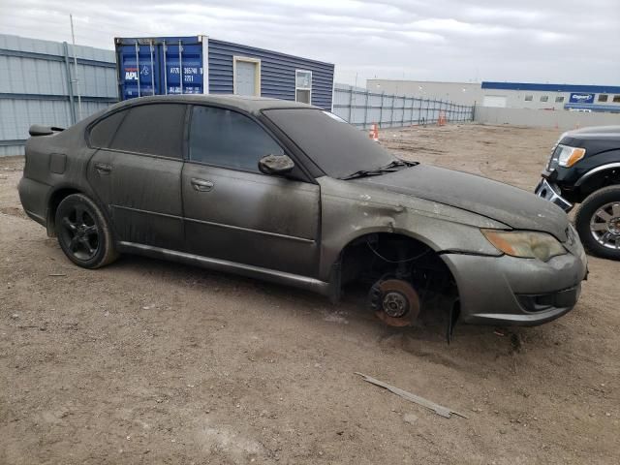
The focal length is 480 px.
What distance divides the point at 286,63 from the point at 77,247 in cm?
1260

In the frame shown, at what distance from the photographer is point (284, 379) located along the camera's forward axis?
290 centimetres

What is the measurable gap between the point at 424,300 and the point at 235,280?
1679 millimetres

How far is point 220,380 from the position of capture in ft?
9.39

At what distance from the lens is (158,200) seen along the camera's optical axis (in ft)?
12.7

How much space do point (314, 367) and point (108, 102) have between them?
1252 cm

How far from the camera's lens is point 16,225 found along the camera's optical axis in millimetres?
5809

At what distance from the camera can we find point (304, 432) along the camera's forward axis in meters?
2.45

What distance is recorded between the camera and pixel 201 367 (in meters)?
2.99

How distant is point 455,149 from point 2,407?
19.1m

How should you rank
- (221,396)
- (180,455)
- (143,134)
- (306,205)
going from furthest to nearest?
(143,134)
(306,205)
(221,396)
(180,455)

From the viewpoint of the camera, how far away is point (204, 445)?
7.63ft

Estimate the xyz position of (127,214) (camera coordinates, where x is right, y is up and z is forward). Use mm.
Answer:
(-1525, 150, 4031)

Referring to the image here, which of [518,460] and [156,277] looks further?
[156,277]

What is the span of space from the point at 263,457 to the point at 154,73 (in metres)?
11.7

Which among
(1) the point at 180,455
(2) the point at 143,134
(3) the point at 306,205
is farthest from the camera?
(2) the point at 143,134

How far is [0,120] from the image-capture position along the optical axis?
35.9ft

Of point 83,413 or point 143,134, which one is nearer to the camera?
point 83,413

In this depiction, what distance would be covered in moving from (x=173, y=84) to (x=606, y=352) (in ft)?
37.1

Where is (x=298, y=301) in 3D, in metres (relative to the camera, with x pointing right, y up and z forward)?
(-0.09, -0.57, 3.97)

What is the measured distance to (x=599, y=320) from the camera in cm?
387

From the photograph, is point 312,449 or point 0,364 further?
point 0,364

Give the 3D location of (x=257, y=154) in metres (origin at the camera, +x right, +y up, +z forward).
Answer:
(-0.39, 0.58, 3.56)
